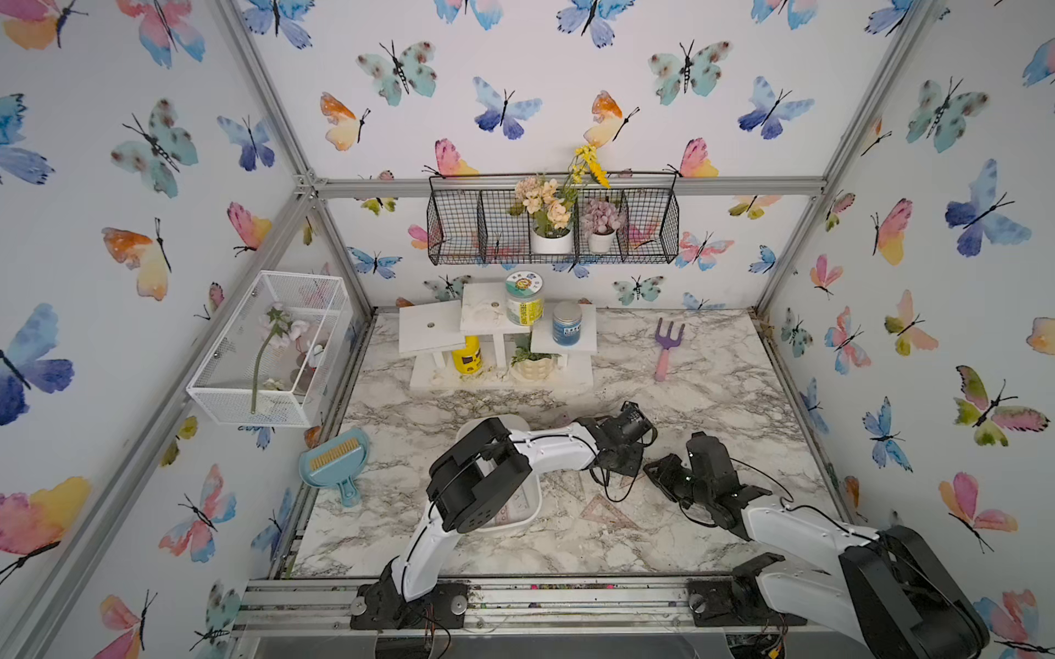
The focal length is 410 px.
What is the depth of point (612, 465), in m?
0.803
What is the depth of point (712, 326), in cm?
120.5
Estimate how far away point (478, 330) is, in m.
0.885
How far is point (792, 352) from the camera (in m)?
1.135
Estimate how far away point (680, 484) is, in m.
0.781
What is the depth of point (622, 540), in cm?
83.2
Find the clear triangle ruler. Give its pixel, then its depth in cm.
(572, 480), 90.8 cm
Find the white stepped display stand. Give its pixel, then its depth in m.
(468, 340), 0.979 m
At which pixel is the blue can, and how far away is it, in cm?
(567, 315), 89.8 cm
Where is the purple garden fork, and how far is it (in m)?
(667, 341), 1.164 m
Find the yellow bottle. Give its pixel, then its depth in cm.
(468, 359), 102.5 cm
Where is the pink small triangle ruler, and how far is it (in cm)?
(622, 519), 85.6 cm
